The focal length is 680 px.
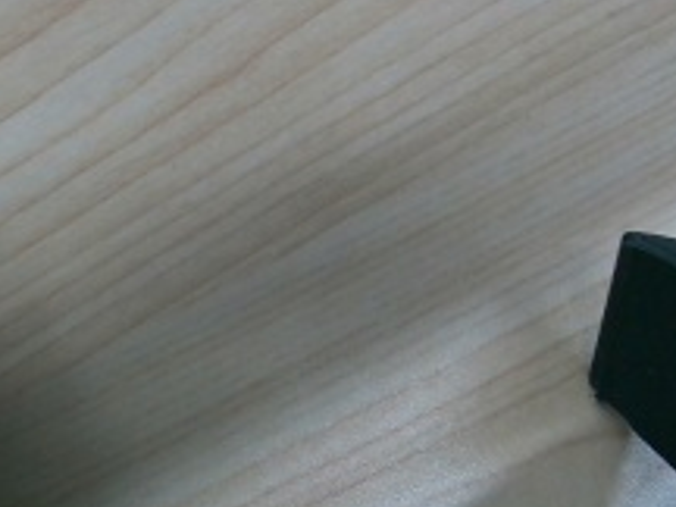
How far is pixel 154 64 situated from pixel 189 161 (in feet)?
0.077

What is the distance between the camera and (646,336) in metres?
0.090

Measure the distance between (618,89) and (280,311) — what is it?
0.085m

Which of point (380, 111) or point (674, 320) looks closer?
point (674, 320)

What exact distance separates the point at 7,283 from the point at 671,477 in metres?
0.111

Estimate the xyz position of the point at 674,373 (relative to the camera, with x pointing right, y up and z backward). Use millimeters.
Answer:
(38, -14, -87)

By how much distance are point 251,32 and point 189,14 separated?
1.4 cm

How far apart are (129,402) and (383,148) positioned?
2.61 inches

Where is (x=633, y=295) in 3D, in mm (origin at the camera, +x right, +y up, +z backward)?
(36, -5, -91)

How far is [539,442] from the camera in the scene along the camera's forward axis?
0.377 ft

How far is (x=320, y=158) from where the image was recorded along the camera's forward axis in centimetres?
13.0

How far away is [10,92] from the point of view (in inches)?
4.84

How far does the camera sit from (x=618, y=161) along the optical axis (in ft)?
0.463

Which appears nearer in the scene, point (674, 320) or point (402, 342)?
point (674, 320)

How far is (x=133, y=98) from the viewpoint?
0.418 feet

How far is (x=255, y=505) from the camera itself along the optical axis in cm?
10.2

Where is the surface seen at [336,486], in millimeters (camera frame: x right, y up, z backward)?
(-1, -36, -106)

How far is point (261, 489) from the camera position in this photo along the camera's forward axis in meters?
0.103

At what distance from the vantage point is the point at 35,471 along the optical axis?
0.097m
